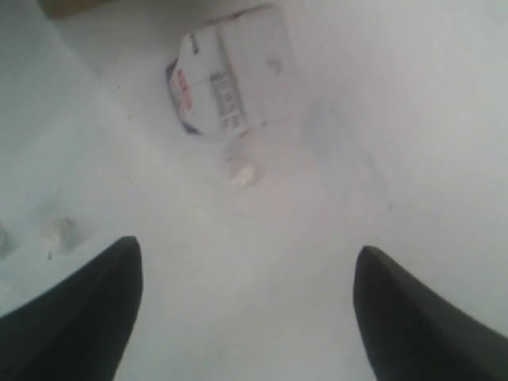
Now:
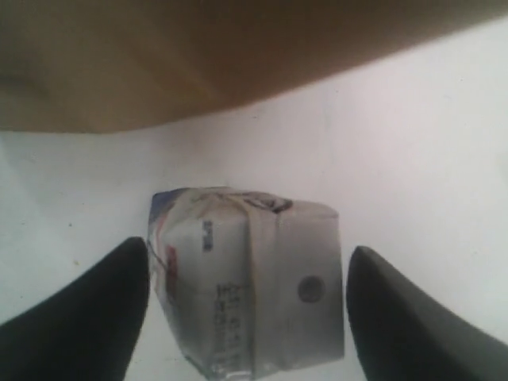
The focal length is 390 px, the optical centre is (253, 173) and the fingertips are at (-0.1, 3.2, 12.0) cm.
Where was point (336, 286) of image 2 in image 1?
[290, 59]
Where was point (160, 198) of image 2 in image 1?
[175, 64]
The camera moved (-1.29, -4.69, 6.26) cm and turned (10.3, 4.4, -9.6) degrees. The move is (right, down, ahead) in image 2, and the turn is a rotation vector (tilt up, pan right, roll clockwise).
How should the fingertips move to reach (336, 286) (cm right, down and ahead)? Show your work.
In image 1: (290, 59)
Lens distortion: small
Corrected for the turn = (290, 59) rotated by (-10.3, -4.4, 9.6) degrees = (271, 137)
Parallax in y = 137 − 286 = -149 px
Pixels from centre = 137 − 173 = -36 px
Depth = (focal length × move down − pixels from centre × move ahead) ÷ parallax = (390 × (-4.69) − (-36) × 6.26) ÷ (-149) = (-1829.1 − (-225.36)) ÷ (-149) = -1603.74 ÷ (-149) = 10.8 cm
Right of the camera = (x − centre x) × depth ÷ focal length = (336 − 253) × 10.8 ÷ 390 = 2.3 cm
Down from the camera = (y − centre y) × depth ÷ focal length = (286 − 173) × 10.8 ÷ 390 = 3.1 cm
Offset = (right, down, depth) − fingertips = (2.3, 3.1, 10.8) − (-0.1, 3.2, 12.0) = (2.4, -0.1, -1.2) cm
Would closing now pinch that exact spot? maybe
